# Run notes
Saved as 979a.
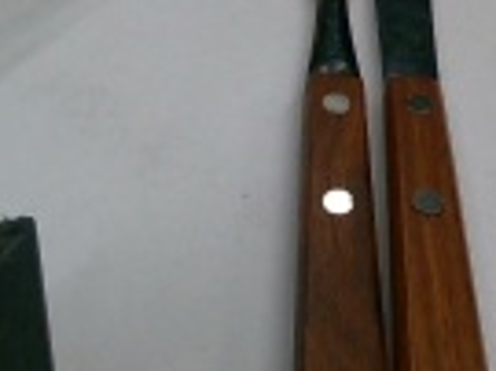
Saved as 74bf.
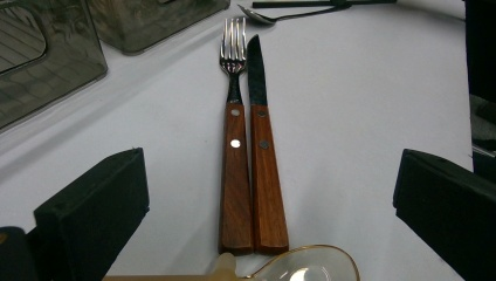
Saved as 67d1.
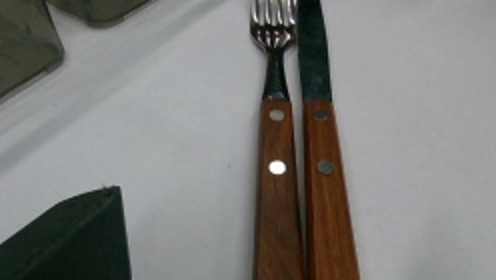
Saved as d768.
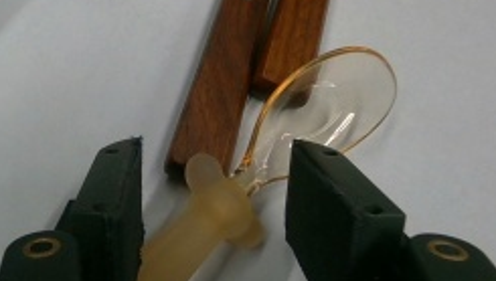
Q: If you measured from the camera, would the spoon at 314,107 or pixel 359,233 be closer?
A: Pixel 359,233
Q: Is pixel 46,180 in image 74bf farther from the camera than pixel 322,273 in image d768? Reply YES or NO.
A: YES
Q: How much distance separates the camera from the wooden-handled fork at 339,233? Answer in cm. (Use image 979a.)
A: 14.6 cm
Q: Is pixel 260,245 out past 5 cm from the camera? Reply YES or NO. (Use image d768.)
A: YES
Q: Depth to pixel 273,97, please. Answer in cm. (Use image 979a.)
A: 18.4 cm
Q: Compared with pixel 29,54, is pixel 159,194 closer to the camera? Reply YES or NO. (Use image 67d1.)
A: YES
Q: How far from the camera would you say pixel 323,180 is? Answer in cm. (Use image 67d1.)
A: 15.0 cm
